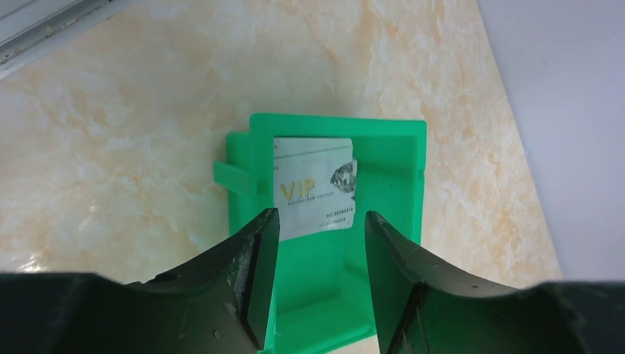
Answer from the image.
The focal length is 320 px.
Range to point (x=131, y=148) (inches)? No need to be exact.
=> 8in
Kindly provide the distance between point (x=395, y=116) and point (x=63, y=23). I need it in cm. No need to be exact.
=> 25cm
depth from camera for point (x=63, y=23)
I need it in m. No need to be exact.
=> 0.17m
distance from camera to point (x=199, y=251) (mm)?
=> 222mm
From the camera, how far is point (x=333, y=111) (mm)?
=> 265mm
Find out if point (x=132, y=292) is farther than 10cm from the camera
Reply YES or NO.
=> NO
